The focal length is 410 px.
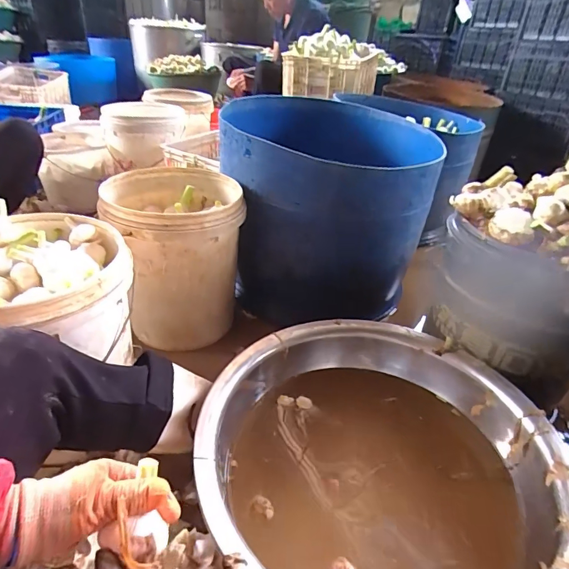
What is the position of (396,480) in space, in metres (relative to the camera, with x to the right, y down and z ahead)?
(0.188, 0.329, 0.689)

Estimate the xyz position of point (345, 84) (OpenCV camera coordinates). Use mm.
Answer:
(310, -1012, 2075)

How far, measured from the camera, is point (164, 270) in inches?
35.81

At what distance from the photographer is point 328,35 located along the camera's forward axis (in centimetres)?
194.1

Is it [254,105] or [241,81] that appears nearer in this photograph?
[254,105]

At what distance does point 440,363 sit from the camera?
2.735ft

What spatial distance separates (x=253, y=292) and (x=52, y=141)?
1183mm

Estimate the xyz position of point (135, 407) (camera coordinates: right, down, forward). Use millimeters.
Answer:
(-218, 179, 600)

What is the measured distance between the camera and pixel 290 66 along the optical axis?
1915mm

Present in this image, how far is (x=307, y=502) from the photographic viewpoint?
645 mm

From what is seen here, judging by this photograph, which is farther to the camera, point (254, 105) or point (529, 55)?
point (529, 55)

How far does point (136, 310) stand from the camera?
3.197 ft

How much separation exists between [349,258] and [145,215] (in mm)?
499

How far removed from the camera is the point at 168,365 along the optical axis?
0.708 m

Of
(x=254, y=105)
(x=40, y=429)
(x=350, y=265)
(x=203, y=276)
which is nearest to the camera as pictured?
(x=40, y=429)

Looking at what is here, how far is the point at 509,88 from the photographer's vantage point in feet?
7.503

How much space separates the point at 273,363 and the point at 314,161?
1.460 ft

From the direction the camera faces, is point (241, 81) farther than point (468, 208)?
Yes

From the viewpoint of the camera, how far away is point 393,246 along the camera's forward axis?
41.37 inches

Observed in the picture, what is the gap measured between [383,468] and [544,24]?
2495 millimetres

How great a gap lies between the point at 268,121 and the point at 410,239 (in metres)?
0.629

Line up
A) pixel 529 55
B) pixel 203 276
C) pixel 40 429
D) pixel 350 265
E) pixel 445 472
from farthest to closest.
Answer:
pixel 529 55
pixel 350 265
pixel 203 276
pixel 445 472
pixel 40 429

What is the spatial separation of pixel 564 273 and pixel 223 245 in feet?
2.146
